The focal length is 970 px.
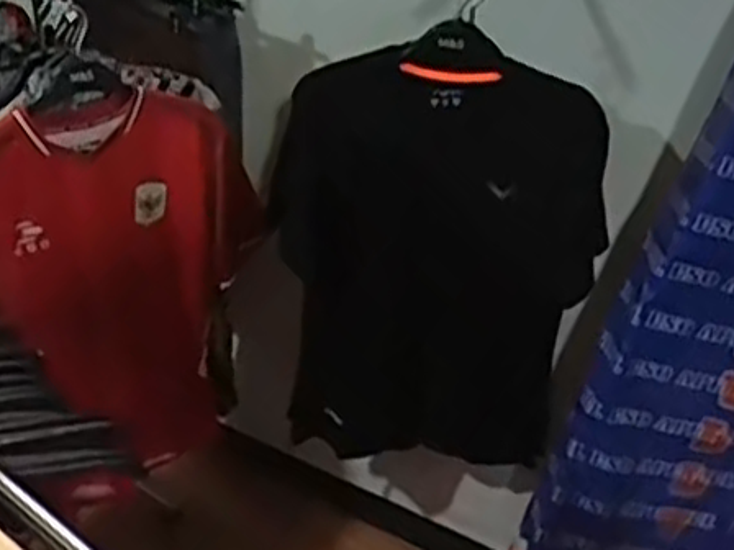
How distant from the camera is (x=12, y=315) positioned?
1324 mm

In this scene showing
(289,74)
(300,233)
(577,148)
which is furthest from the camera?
(289,74)

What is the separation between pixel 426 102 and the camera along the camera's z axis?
4.347ft

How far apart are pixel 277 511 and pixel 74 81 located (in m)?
0.980

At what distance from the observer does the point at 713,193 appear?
3.754 feet

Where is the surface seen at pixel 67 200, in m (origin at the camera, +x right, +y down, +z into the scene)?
(-0.403, -0.100, 1.308)

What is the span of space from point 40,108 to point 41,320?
29.5 cm

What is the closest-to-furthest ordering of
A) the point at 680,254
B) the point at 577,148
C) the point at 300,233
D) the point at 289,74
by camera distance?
the point at 680,254 < the point at 577,148 < the point at 300,233 < the point at 289,74

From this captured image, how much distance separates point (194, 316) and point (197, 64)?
15.46 inches

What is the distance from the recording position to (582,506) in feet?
4.496

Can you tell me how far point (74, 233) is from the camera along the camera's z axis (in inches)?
52.52

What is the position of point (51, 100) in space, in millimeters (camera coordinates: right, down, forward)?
(-406, -224, 1249)

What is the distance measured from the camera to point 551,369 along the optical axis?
5.195 feet

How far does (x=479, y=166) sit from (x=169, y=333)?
0.543 metres

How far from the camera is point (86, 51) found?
4.158 ft

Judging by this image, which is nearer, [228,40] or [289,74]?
[228,40]

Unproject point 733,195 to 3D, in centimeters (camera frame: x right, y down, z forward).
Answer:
(43.1, -9.4, 115.1)

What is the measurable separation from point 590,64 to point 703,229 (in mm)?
406

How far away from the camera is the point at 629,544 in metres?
1.394

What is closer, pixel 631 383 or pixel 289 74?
pixel 631 383

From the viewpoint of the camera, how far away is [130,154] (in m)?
1.352

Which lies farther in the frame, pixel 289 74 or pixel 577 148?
pixel 289 74

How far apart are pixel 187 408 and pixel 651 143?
84.9 centimetres
